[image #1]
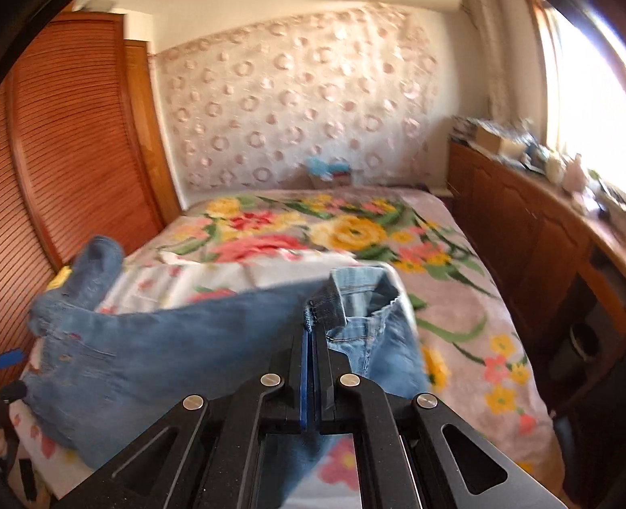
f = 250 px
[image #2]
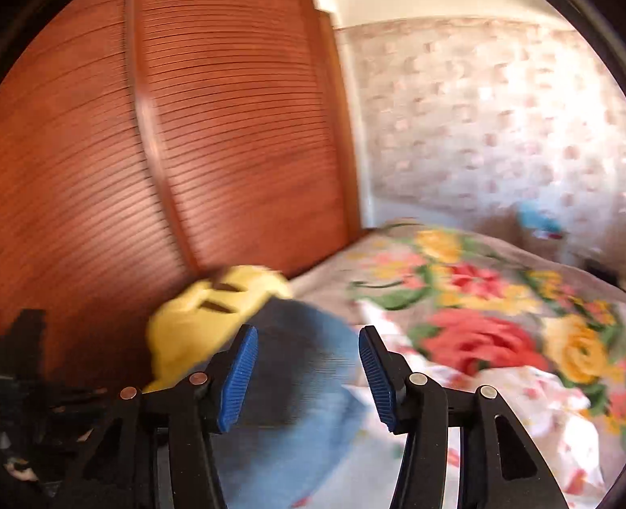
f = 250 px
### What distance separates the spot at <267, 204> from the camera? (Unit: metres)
0.588

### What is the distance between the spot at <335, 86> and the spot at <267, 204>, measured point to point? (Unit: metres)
0.482

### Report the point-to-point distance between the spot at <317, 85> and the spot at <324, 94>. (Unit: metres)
0.040

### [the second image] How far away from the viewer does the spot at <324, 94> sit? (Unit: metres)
0.654

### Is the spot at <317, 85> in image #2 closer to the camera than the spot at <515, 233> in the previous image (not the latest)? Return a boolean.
True

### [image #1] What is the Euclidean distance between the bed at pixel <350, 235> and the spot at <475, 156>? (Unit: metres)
1.120

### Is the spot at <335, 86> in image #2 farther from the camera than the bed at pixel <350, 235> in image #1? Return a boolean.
False

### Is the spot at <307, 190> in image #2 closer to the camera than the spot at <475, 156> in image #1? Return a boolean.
True

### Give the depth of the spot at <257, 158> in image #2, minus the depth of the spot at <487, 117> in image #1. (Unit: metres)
-0.776

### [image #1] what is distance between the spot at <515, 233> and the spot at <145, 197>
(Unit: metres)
1.912

